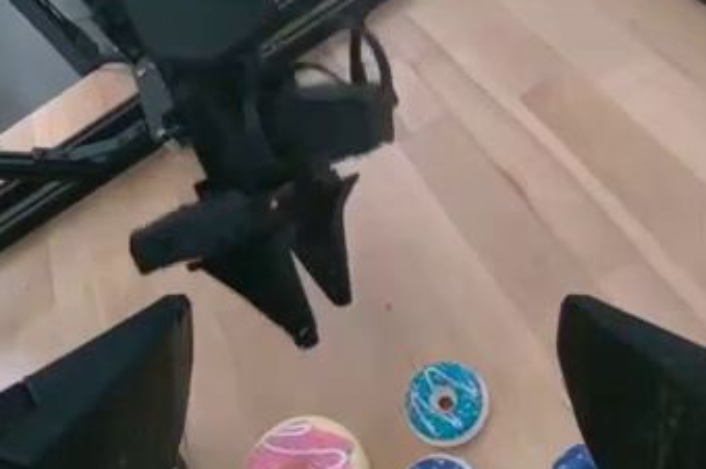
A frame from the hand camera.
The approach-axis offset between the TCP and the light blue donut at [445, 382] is 25 cm.
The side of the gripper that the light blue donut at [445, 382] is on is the right.
